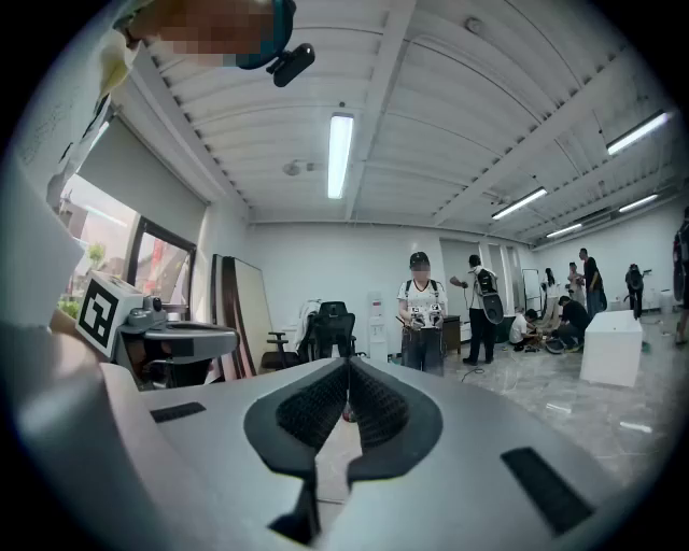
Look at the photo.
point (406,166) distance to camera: 2.183 m
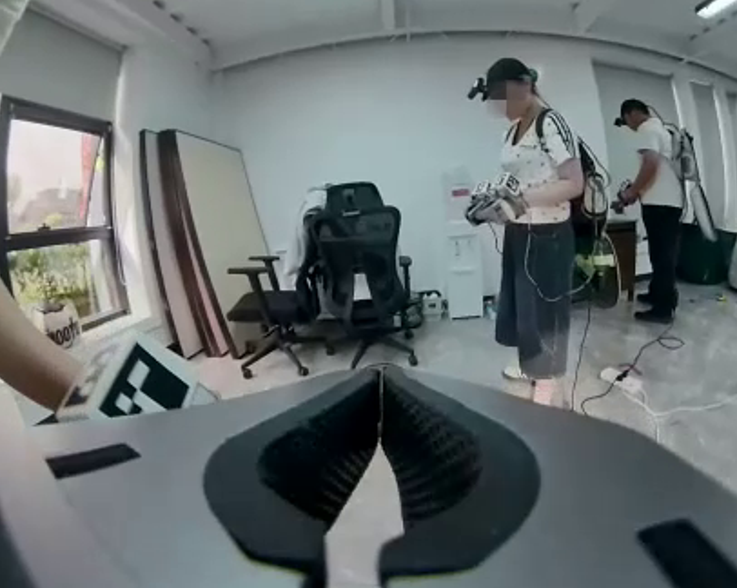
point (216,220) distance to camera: 2.447 m
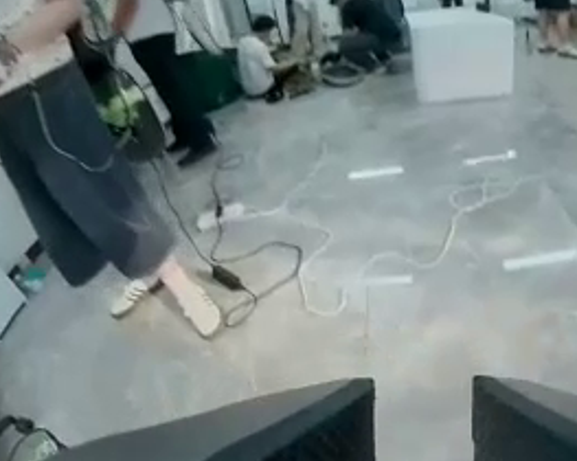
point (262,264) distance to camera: 1.472 m
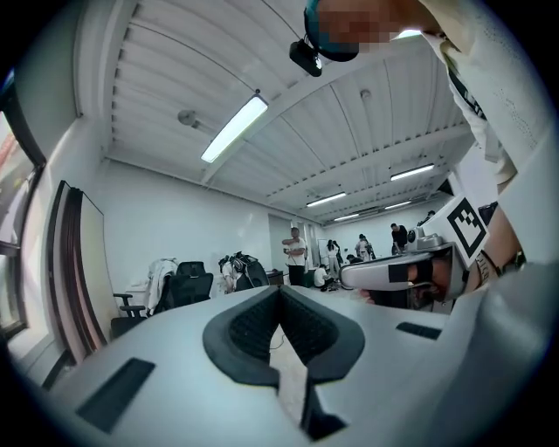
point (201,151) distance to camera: 2.012 m
